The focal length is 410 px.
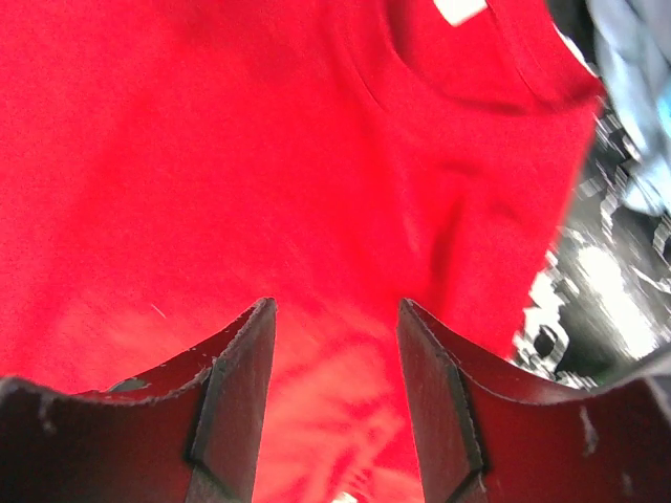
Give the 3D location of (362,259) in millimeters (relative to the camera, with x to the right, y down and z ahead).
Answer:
(12, 2, 227)

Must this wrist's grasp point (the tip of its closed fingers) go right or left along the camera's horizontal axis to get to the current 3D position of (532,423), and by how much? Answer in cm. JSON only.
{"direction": "right", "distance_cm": 2.4}

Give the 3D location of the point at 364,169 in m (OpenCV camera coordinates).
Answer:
(0.013, -0.045, 0.214)

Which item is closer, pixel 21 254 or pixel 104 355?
pixel 21 254

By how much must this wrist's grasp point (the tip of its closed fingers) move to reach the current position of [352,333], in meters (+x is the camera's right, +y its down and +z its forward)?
(0.010, 0.027, 0.098)

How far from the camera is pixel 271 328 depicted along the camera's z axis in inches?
5.51

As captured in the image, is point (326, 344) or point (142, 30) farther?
point (326, 344)

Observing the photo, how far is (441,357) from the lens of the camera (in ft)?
0.296

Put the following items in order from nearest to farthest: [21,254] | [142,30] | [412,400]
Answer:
[412,400] → [142,30] → [21,254]

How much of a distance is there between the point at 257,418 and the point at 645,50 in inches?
9.26

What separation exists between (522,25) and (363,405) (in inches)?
9.27

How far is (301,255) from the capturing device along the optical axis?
0.228 metres

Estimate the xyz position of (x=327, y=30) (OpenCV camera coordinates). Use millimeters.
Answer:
(-6, -105, 191)

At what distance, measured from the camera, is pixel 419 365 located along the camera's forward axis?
0.110 metres

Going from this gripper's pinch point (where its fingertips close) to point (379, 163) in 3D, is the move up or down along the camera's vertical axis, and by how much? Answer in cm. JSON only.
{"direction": "up", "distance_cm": 6.7}

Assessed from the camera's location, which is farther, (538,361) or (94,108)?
(538,361)

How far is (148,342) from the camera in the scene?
0.785 feet

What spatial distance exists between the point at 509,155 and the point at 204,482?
0.201 m

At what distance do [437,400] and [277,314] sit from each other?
0.160 metres

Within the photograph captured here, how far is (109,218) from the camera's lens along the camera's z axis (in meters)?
0.211

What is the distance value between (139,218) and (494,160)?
187mm

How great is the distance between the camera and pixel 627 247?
0.836 ft

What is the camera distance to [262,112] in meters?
0.201

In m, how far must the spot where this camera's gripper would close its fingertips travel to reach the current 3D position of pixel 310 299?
0.089

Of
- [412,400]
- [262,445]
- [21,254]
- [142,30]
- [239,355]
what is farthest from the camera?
[262,445]

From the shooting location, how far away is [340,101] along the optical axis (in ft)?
0.661

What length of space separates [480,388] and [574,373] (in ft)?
0.874
